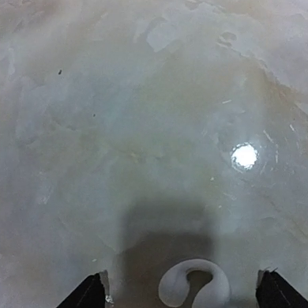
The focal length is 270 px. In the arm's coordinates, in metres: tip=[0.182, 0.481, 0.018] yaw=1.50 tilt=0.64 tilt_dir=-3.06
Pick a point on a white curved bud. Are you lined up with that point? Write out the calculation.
White curved bud: at (212, 301)
Going straight down, the gripper lands at: (183, 284)
Gap right in the picture: about 0.012 m
Gap up in the picture: about -0.007 m
Picture right, in the arm's axes = (cos(yaw), sin(yaw)) = (cos(1.50), sin(1.50)) = (0.071, 0.997)
Picture up, in the arm's axes = (-sin(yaw), cos(yaw)) = (-0.997, 0.071)
Move = gap right * picture right + gap up * picture up = 0.012 * (0.071, 0.997) + (-0.007) * (-0.997, 0.071) = (0.008, 0.011) m
New position = tip + move = (0.182, 0.481) + (0.008, 0.011) = (0.190, 0.492) m
Length of the move = sqrt(0.008^2 + 0.011^2) = 0.014 m
Lined up (within 0.02 m)? 0.014 < 0.02, so yes
